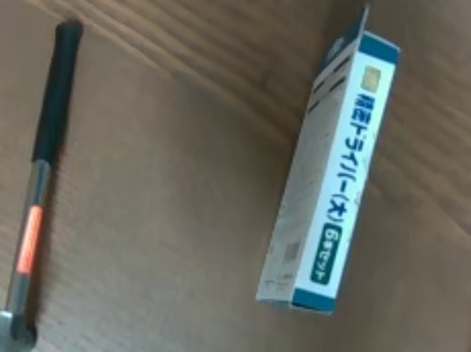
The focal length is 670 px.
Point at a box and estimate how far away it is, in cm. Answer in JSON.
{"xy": [353, 84], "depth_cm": 31.3}
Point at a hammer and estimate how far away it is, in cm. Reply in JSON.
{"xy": [7, 328], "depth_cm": 30.9}
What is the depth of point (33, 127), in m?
0.37
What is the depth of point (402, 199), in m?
0.39
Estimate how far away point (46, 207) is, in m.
0.37
